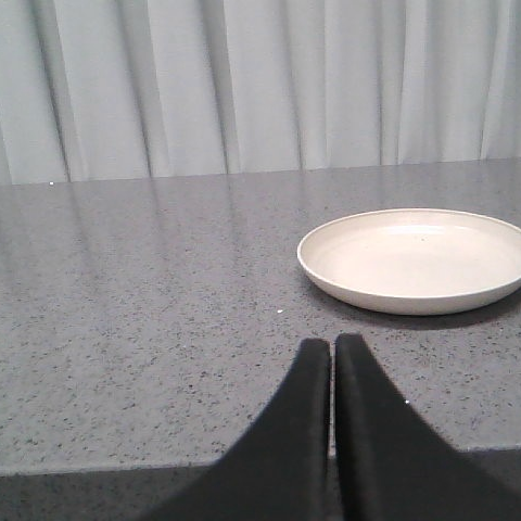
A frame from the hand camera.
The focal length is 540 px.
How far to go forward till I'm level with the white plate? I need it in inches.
13.1 inches.

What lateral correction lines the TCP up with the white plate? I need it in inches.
2.8 inches to the right.

